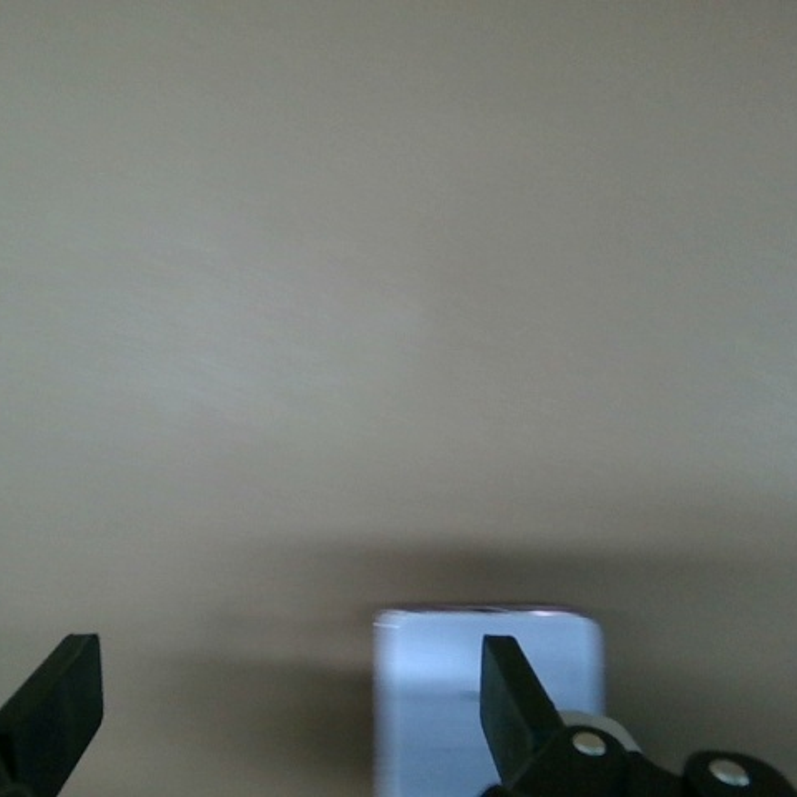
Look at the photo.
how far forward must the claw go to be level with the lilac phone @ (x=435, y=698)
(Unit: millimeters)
about 32 mm

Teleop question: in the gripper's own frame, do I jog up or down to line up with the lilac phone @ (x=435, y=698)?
down

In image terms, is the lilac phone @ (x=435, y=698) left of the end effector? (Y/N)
N

